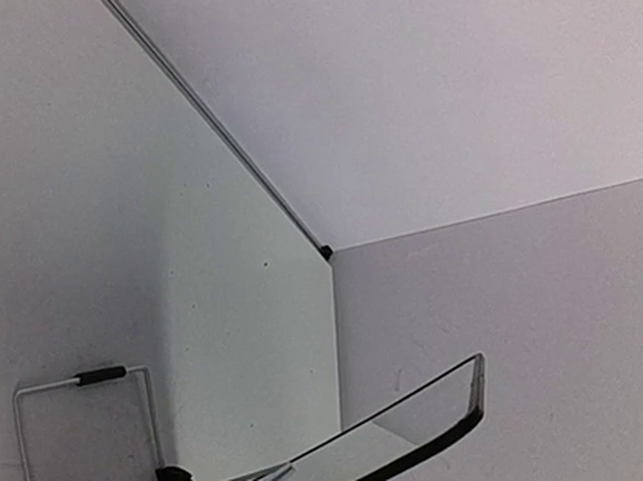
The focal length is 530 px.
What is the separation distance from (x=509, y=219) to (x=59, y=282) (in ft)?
2.951

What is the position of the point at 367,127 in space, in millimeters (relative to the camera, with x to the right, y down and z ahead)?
(75, -182, 831)

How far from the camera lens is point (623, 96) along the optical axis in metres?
0.774

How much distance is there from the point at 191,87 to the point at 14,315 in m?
0.487

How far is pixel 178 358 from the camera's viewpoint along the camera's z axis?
1.690ft

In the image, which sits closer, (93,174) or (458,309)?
(93,174)

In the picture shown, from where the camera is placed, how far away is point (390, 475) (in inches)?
7.82

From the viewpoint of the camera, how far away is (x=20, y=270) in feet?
1.140

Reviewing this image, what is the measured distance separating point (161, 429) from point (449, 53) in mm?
607

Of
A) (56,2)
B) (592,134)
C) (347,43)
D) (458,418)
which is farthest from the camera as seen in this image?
(592,134)

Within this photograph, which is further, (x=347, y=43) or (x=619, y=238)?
(x=619, y=238)

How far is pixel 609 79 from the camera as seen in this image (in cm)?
74.1

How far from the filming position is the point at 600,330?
874 millimetres

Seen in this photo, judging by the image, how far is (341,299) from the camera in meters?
1.101

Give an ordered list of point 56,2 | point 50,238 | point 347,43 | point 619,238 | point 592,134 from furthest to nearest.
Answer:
point 619,238, point 592,134, point 347,43, point 56,2, point 50,238

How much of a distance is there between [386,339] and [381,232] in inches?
9.14

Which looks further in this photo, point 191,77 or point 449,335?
point 449,335

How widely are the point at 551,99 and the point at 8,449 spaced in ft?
2.793

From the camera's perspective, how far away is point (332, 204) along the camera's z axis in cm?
101.1

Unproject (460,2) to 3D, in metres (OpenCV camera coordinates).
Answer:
(0.185, -0.312, 0.629)

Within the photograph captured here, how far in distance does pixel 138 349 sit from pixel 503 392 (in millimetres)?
686

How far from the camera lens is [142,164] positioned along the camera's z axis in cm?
53.6

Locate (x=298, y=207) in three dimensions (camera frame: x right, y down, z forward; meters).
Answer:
(-0.045, -0.064, 1.017)
